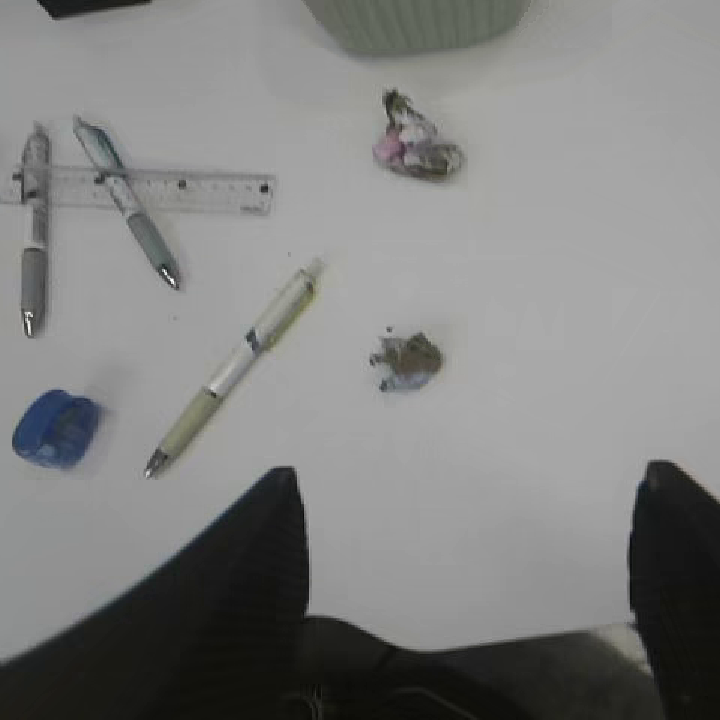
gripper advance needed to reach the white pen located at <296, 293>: 0.295 m
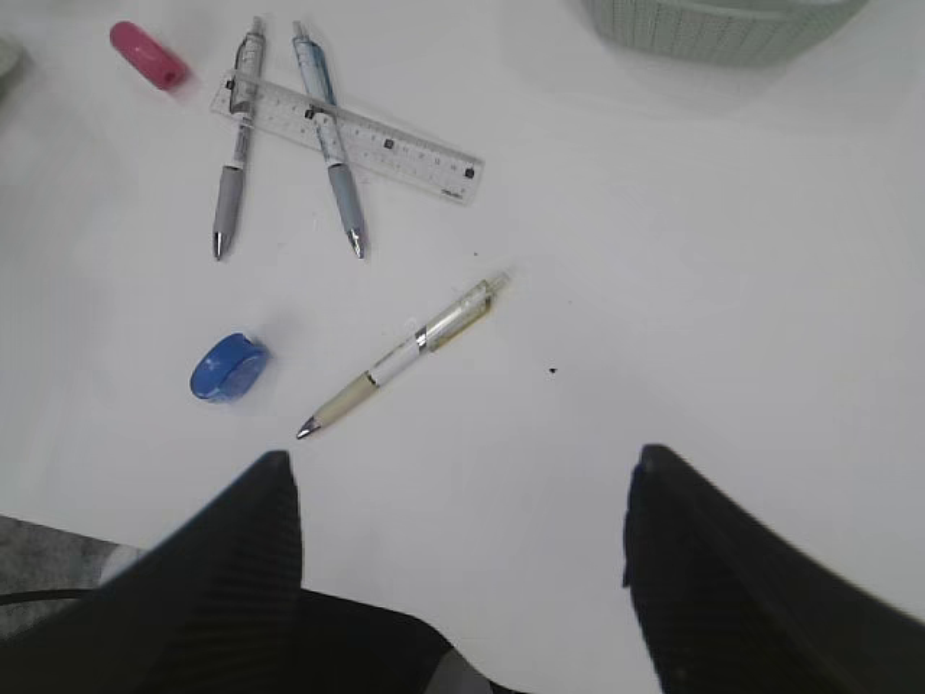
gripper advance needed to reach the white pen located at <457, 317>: 0.264 m
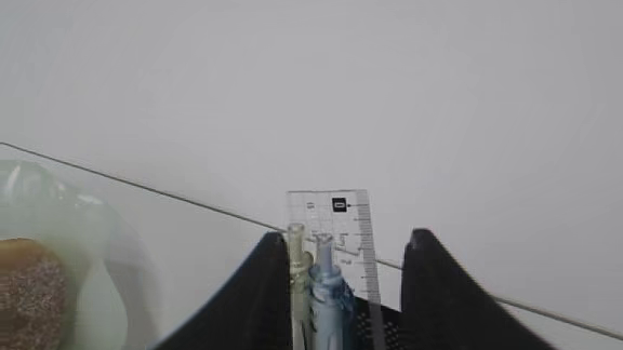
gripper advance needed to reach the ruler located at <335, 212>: 0.049 m
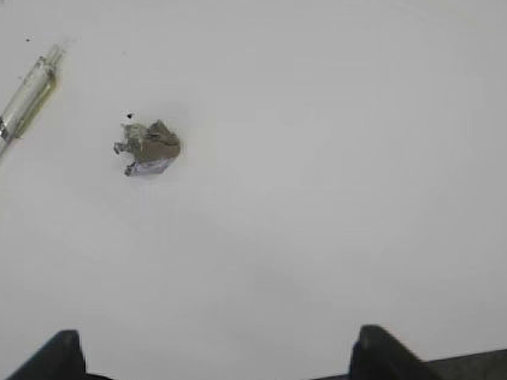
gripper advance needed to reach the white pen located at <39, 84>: 0.263 m
